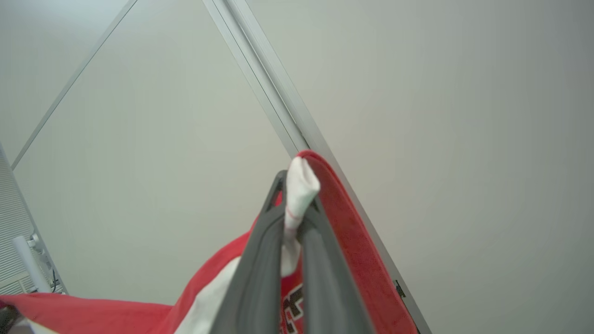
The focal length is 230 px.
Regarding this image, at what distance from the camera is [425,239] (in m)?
0.352

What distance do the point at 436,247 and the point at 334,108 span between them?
27.3 cm

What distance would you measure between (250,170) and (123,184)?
38.5cm

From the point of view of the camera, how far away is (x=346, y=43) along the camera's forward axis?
0.351 metres

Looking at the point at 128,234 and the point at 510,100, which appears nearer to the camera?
the point at 510,100

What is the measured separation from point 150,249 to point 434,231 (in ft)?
2.090

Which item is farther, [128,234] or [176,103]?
[128,234]

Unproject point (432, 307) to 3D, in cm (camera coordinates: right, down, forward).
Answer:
(22.6, 23.7, 36.3)

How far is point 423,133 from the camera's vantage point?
13.16 inches

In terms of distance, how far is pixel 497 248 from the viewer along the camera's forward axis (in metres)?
0.321

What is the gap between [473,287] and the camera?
338mm

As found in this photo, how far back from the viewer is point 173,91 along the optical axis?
19.59 inches

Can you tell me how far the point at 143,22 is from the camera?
0.511 m

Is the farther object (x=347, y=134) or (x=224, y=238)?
(x=224, y=238)

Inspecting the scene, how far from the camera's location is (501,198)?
0.311m

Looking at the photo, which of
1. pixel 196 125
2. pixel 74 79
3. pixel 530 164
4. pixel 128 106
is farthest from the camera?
pixel 74 79

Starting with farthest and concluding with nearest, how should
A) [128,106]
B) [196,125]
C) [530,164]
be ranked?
[128,106] > [196,125] > [530,164]

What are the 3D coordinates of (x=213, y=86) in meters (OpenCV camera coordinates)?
(-0.167, -0.159, 0.456)

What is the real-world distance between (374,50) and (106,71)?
0.652 meters

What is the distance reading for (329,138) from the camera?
383 millimetres

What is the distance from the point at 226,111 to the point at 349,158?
26.0cm

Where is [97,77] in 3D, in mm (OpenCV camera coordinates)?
(-527, -232, 578)

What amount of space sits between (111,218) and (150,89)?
377 mm
